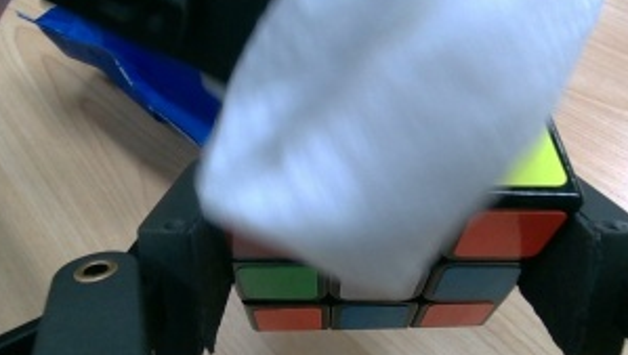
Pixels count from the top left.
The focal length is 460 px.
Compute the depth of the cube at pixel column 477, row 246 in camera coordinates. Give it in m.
0.076 m
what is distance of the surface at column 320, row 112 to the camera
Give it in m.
0.065 m
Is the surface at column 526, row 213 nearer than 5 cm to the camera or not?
no
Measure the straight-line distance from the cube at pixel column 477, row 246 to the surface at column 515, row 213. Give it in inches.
0.4 in
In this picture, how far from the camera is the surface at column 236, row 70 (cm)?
6.5 cm
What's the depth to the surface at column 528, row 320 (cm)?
16.5 cm
